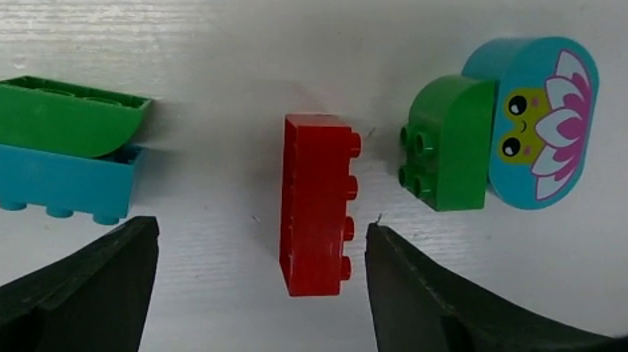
If the image were mirrored left-to-right, which side would the green lego near 449,124 be on relative to the red studded lego near 320,184, left or right?
A) right
B) left
B)
To centre the green lego near 449,124, which direction would be productive to pan, left or right?
A) right
B) left
A)
